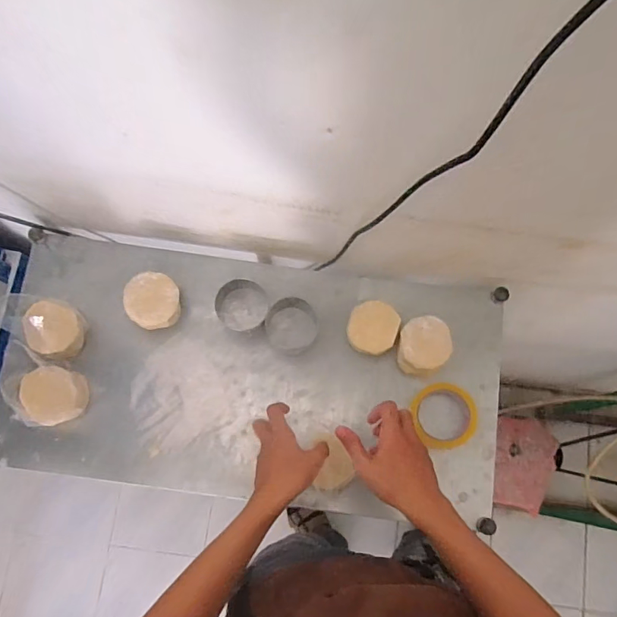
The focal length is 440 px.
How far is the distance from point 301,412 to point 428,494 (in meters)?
0.266

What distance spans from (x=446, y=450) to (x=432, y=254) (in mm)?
323

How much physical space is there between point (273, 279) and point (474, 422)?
39.9 cm

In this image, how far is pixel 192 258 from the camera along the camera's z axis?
726 mm

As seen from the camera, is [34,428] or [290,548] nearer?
[290,548]

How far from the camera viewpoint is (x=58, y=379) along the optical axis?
632mm

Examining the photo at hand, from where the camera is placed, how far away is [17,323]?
2.288 ft

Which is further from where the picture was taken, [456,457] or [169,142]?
[456,457]

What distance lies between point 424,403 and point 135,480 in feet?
1.526

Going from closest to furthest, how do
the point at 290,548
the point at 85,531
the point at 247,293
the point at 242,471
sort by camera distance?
the point at 290,548 → the point at 242,471 → the point at 247,293 → the point at 85,531

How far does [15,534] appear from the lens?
1266 mm

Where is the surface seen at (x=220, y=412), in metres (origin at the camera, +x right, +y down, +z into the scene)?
(-0.141, 0.167, 0.685)

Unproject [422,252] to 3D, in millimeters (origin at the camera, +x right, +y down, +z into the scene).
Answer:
(188, -87, 761)

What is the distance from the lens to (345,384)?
70.8cm

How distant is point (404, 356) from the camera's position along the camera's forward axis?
26.91 inches

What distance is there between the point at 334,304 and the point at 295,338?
3.49 inches

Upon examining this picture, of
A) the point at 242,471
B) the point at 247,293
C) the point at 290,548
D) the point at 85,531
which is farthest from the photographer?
the point at 85,531

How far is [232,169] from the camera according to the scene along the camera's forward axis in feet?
2.012

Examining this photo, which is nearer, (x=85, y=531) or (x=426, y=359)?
(x=426, y=359)

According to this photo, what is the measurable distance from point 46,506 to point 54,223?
0.977 meters

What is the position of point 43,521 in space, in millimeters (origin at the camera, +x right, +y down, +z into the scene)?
(-816, 653, 1255)

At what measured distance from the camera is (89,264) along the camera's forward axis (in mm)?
749

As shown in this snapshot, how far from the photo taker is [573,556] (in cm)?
128.9
